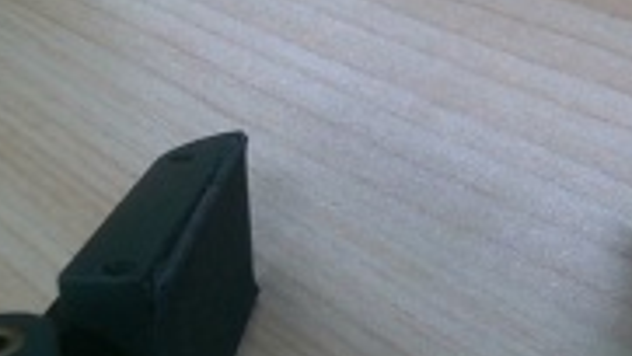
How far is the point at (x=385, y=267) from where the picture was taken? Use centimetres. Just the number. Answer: 10.9
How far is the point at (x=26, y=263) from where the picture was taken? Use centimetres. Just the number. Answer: 11.5
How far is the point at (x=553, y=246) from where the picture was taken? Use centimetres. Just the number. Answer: 10.8
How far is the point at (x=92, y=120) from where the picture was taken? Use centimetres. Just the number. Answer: 12.6
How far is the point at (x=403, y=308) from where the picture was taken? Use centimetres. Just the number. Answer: 10.6
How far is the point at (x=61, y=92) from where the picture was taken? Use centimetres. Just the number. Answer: 12.9
